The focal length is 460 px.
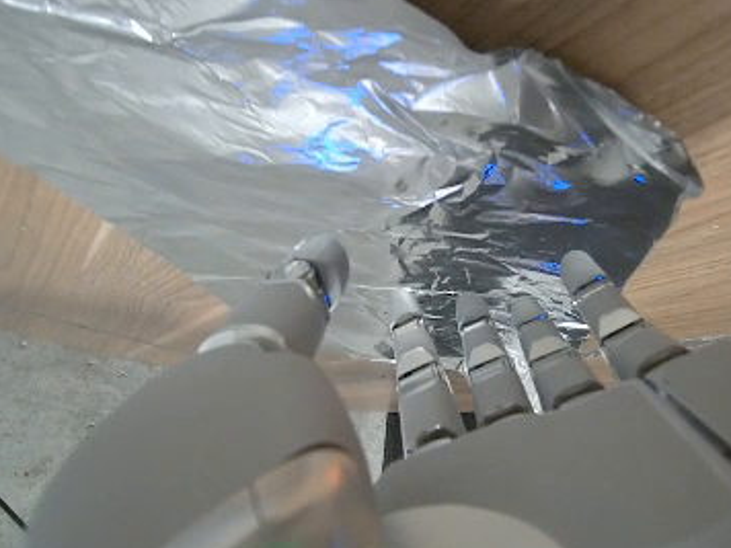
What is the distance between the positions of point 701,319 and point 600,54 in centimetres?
23.8

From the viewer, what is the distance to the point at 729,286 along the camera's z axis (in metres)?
0.24

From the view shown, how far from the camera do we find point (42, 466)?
0.94 metres

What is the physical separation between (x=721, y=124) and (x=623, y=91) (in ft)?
0.13

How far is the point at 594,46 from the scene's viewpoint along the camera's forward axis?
0.447 feet

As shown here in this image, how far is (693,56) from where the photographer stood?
129mm

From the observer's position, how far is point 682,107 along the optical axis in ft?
0.48

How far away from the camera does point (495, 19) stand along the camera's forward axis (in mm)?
138

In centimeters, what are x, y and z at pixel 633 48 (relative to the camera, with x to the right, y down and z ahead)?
(8.4, -6.5, 13.3)

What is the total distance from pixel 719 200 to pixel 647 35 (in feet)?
0.31

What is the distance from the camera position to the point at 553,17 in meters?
0.13

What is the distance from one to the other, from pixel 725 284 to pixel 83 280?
21.79 inches

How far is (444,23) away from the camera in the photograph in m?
0.14

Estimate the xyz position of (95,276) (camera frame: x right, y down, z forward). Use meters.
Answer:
(-0.248, 0.004, 0.485)

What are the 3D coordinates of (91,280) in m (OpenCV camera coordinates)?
(-0.260, 0.008, 0.501)

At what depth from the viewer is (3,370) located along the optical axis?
962mm
